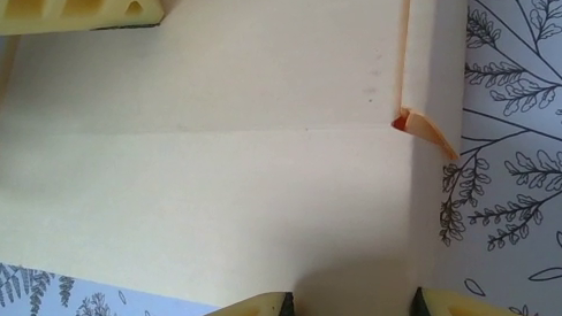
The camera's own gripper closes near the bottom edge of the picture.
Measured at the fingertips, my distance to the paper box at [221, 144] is 5.0cm.
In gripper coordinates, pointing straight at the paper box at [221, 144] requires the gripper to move up.
